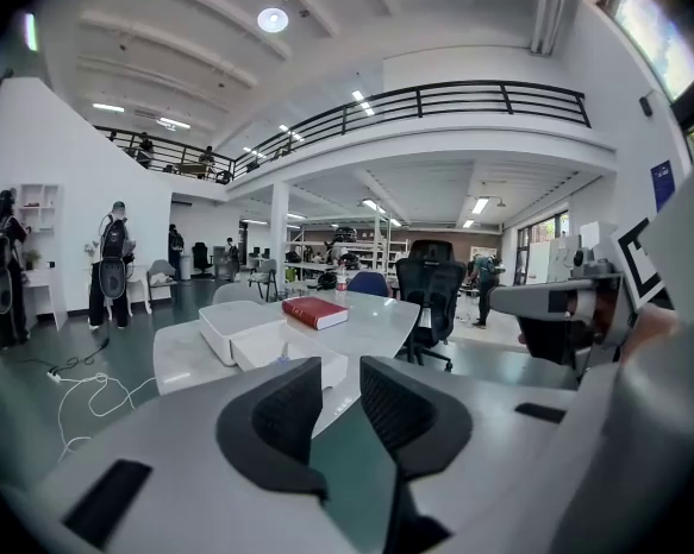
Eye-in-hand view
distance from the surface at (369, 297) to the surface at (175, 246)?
About 15.7 feet
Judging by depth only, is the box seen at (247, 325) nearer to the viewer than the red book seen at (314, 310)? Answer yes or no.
Yes
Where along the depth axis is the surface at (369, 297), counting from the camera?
About 3.9 feet
